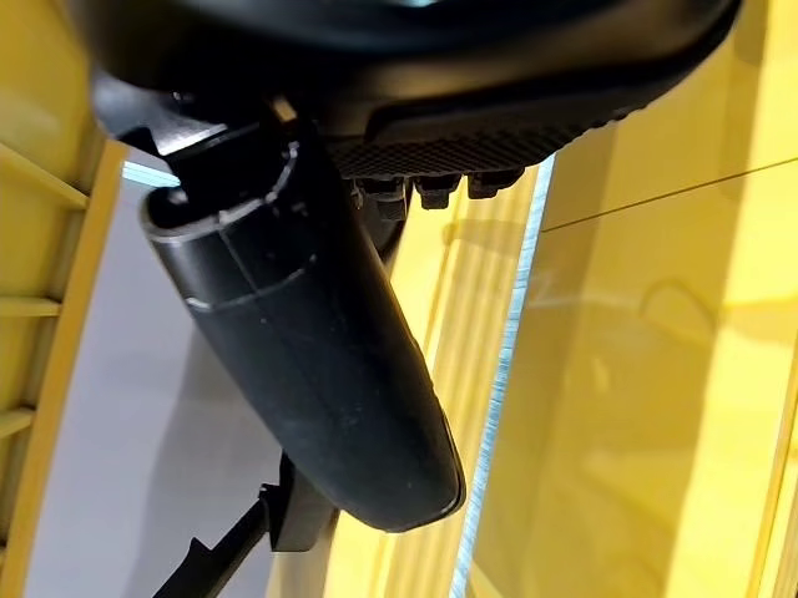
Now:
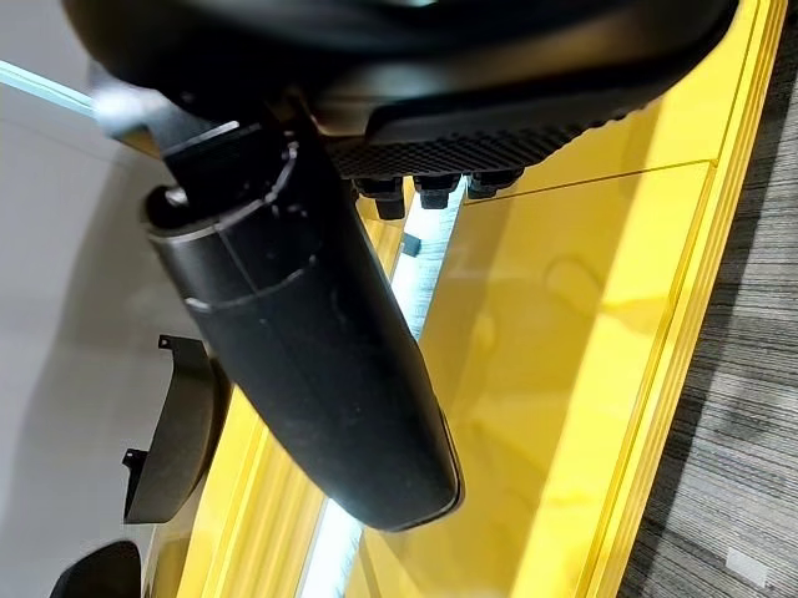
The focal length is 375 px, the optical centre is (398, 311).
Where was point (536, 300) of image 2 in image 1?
[642, 321]
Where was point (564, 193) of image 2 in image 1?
[655, 207]
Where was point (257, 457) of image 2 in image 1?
hidden
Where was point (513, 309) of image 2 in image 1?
[614, 333]
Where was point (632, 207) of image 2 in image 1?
[742, 212]
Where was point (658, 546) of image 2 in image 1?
out of view
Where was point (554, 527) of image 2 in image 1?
[704, 573]
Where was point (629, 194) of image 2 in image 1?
[734, 199]
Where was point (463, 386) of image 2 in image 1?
[567, 419]
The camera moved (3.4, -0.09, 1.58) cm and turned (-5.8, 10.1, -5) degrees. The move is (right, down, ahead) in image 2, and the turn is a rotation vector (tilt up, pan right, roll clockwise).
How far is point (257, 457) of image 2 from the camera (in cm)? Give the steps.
In image 1: hidden, so can't triangulate
Depth by eye ≈ 19.9 cm
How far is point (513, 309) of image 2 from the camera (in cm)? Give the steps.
In image 1: (614, 333)
Lens distortion: small
With the camera's turn undone = (614, 333) rotated by (5.8, -10.1, 5) degrees = (532, 309)
Parallax in x = 532 - 513 = 19 px
Pixels from centre = 532 - 398 = 134 px
Depth = (focal length · move right - pixels from centre · move ahead) / parallax = (375 · 3.4 - 134 · 1.58) / 19 = (1275 - 211.72) / 19 = 1063.28 / 19 = 56.0 cm
